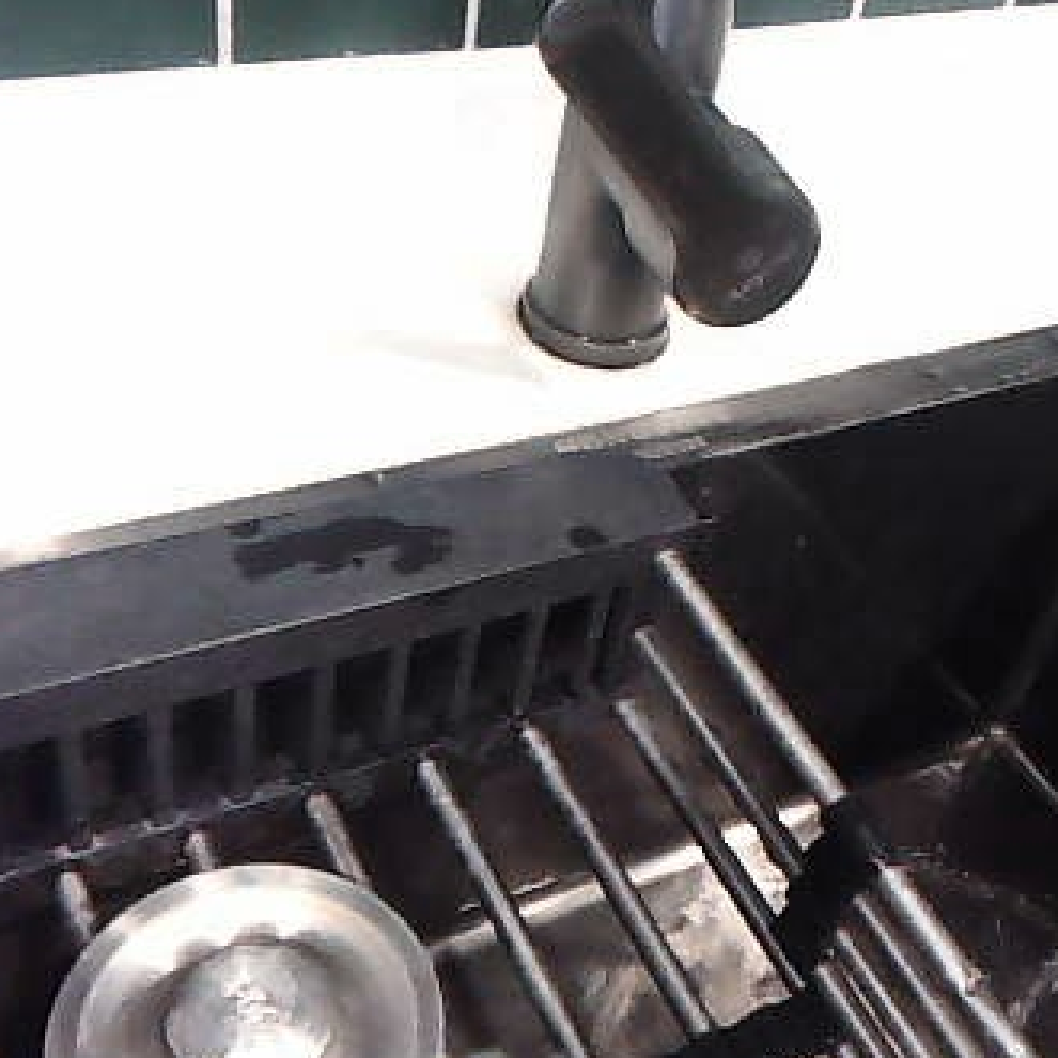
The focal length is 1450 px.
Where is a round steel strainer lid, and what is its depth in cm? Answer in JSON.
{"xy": [245, 1030], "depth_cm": 32.5}
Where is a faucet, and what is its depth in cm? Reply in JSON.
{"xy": [674, 206], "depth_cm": 35.0}
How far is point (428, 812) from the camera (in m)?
0.402
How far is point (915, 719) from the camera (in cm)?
59.8
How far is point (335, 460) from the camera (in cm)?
39.3
